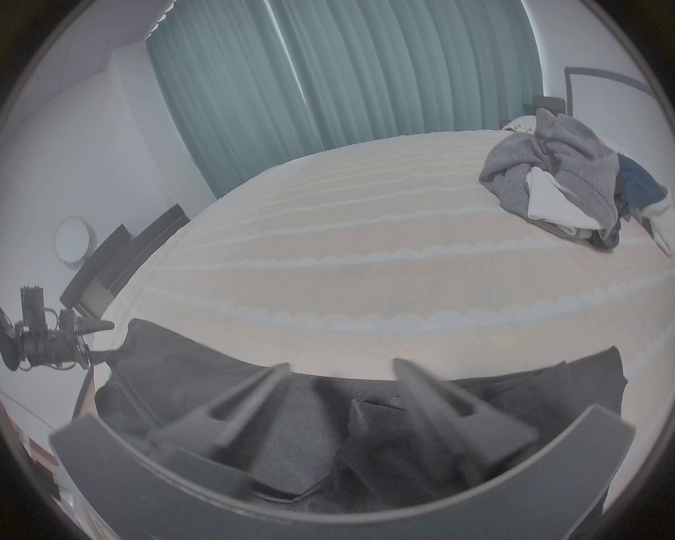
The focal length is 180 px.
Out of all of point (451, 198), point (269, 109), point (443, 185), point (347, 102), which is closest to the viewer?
point (451, 198)

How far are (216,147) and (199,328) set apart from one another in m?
2.153

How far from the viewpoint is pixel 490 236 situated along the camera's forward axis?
161 mm

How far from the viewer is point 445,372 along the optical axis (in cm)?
9.6

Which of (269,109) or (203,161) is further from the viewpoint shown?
(203,161)

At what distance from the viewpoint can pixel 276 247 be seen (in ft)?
0.886

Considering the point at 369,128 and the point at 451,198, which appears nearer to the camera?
the point at 451,198

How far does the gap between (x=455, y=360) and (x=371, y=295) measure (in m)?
0.084

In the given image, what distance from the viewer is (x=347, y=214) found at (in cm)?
28.1

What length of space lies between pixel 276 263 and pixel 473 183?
1.142 ft

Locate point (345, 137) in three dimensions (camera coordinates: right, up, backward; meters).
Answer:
(0.057, 0.936, -1.120)

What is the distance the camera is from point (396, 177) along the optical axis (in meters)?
0.350

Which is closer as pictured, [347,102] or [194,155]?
[347,102]

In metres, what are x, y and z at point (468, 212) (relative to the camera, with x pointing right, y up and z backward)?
(0.172, 0.075, -0.201)

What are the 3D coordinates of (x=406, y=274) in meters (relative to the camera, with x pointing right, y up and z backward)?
(0.065, -0.004, -0.164)

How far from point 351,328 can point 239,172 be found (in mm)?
2115

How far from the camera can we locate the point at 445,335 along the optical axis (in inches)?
4.48

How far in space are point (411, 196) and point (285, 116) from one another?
1.430 meters

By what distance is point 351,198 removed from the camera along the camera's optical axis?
32.5 centimetres

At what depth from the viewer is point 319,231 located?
0.266m

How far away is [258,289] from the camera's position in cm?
21.0

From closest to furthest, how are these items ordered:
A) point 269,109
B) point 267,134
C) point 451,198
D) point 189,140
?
point 451,198 < point 269,109 < point 267,134 < point 189,140

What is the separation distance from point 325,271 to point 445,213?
0.564ft
